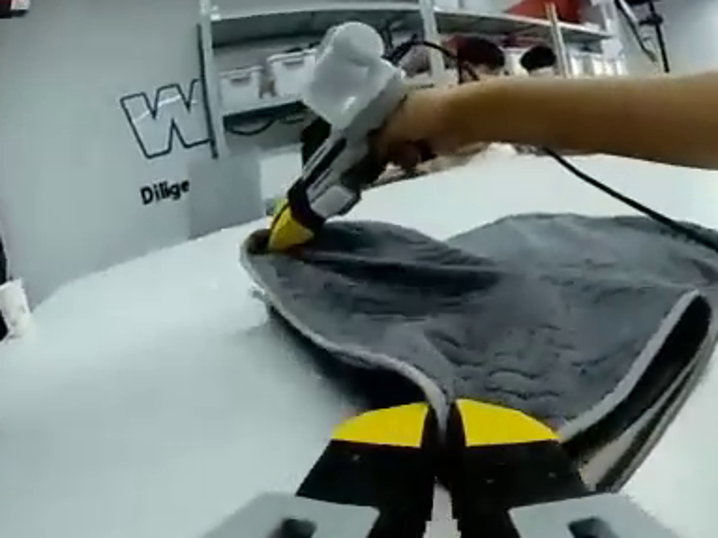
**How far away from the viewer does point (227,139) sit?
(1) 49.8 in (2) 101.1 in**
2

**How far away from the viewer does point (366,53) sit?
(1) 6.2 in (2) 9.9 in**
2

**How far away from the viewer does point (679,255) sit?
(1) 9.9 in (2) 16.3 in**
1

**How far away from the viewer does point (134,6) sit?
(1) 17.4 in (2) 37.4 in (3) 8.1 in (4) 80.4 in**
4

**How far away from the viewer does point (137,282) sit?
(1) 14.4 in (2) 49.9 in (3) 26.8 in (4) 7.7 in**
3

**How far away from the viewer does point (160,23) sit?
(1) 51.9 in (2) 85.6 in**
2

